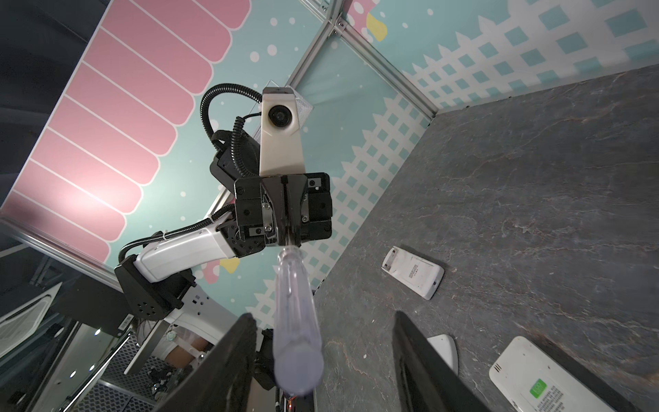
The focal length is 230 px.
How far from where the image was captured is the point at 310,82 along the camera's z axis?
0.730m

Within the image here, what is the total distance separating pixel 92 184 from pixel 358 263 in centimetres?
83.5

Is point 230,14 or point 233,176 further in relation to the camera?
point 230,14

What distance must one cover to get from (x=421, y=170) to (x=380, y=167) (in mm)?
207

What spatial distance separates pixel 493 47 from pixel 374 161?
414 millimetres

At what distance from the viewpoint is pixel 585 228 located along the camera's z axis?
253 millimetres

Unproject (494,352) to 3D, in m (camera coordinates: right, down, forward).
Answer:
(0.196, 0.167, 0.266)

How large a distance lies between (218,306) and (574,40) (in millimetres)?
754

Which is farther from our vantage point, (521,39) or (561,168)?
(521,39)

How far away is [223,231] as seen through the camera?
34.2 centimetres

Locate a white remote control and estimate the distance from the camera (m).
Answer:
(534, 378), 0.216 m

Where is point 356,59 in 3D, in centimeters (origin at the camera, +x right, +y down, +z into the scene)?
(10.2, -40.8, 73.3)

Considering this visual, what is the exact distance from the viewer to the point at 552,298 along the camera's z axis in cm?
24.6

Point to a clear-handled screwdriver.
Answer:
[294, 321]

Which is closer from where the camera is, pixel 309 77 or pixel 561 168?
pixel 561 168

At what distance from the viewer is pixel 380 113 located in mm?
773

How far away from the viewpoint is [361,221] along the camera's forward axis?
835mm

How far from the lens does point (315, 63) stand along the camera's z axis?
2.364 feet

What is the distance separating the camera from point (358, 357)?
441 mm

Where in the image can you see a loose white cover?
(443, 351)
